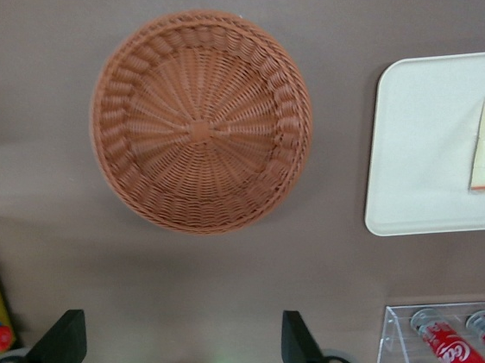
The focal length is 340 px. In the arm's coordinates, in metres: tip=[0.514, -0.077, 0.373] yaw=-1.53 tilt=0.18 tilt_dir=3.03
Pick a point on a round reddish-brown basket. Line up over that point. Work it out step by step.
Round reddish-brown basket: at (202, 114)
Where the gripper would land: (208, 162)
Gap right in the picture ≈ -0.007 m
Gap up in the picture ≈ 0.070 m
Picture right, in the arm's axes = (cos(yaw), sin(yaw)) = (cos(-1.53), sin(-1.53)) = (0.041, -0.999)
Picture up, in the arm's axes = (-sin(yaw), cos(yaw)) = (0.999, 0.041)
Move = gap right * picture right + gap up * picture up = -0.007 * (0.041, -0.999) + 0.070 * (0.999, 0.041) = (0.070, 0.010) m
Goal = tip + move = (0.514, -0.077) + (0.070, 0.010) = (0.584, -0.067) m
Distance to move = sqrt(0.070^2 + 0.010^2) = 0.071 m
Lined up before the move (within 0.02 m)? 0.071 >= 0.02, so no
